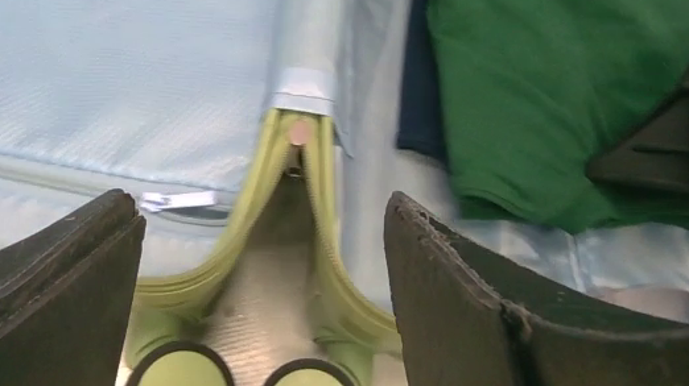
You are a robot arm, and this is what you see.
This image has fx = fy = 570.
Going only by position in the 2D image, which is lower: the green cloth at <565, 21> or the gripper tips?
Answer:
The gripper tips
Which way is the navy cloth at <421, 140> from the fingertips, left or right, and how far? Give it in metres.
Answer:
Right by 0.106 metres
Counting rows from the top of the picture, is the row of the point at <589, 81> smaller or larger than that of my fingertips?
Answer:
Smaller
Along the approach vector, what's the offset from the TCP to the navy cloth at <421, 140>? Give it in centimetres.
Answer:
17.4 centimetres
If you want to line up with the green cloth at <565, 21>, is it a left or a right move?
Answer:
Right
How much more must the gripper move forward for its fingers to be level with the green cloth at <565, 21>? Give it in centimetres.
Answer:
24.4 centimetres
